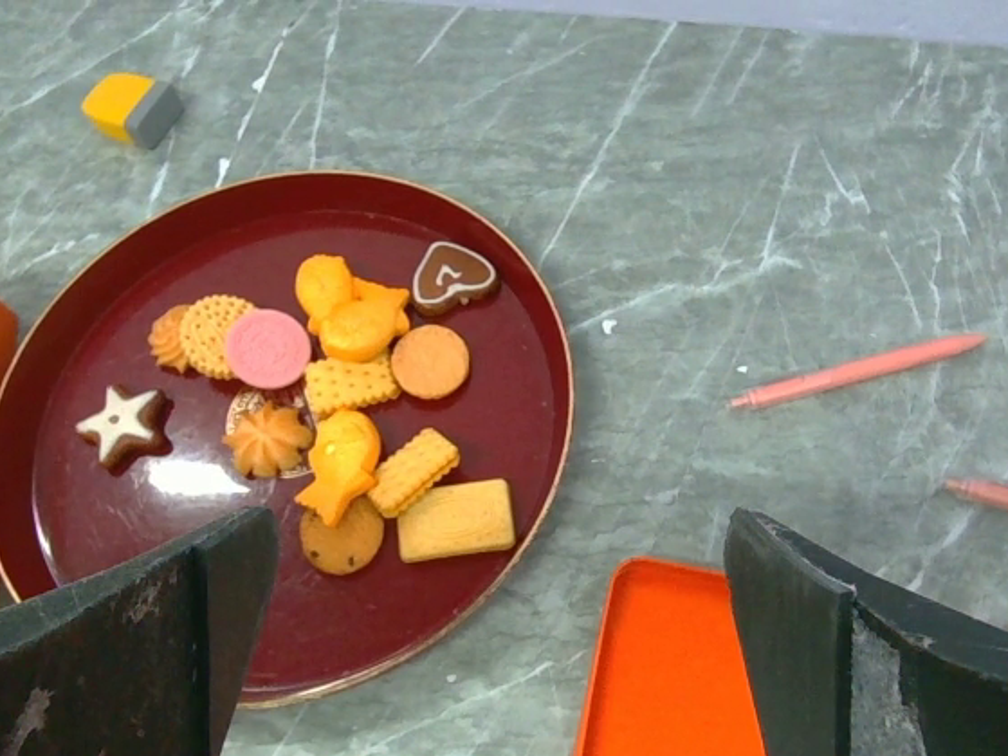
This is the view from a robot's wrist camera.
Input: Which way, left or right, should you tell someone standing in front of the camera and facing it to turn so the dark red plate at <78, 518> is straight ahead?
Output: right
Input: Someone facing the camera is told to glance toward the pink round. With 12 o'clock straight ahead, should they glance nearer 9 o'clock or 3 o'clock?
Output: 3 o'clock
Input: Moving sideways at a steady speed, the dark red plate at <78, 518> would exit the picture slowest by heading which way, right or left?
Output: right
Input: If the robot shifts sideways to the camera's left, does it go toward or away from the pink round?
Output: toward
